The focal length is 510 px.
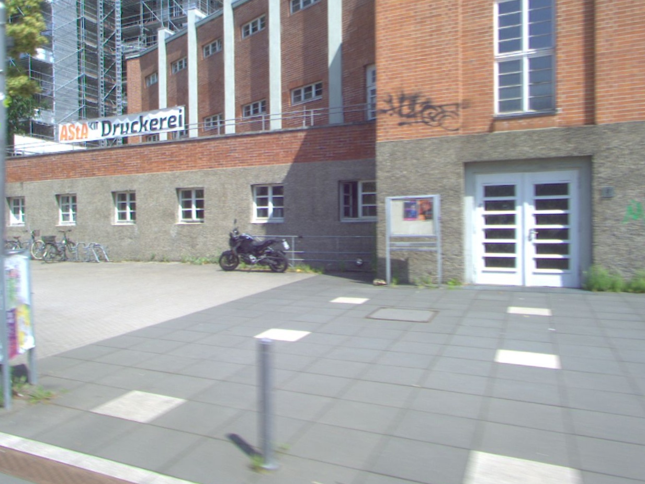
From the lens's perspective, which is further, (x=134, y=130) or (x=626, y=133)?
(x=134, y=130)

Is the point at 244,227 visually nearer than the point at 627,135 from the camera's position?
No

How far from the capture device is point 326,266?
1539cm

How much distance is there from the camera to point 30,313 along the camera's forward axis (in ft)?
15.4

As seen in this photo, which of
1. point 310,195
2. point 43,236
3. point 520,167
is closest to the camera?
point 520,167

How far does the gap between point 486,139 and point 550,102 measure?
2281 millimetres

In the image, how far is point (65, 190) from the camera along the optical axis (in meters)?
19.3

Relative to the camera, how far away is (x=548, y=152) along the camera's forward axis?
1051cm

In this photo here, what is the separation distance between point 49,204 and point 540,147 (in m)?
17.7

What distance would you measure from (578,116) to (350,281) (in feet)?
18.8

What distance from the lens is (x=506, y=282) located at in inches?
442

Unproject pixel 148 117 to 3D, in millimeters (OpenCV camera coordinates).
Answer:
(-6380, -4379, 18171)

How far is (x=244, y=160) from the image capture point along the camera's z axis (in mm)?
16307

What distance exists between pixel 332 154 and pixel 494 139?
545 centimetres

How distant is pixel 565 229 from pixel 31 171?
19.2 m

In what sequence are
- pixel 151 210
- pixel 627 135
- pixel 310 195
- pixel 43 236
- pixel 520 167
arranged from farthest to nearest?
pixel 43 236
pixel 151 210
pixel 310 195
pixel 520 167
pixel 627 135

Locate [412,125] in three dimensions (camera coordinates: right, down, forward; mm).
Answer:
(1956, -2468, 11447)

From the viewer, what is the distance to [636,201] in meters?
10.0

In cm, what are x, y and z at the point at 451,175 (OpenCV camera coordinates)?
(270, -137, 1119)

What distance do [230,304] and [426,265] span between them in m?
4.52

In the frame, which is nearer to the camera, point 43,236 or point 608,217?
point 608,217

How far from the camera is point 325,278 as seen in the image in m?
13.0

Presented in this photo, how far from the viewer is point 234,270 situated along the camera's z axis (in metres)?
14.4
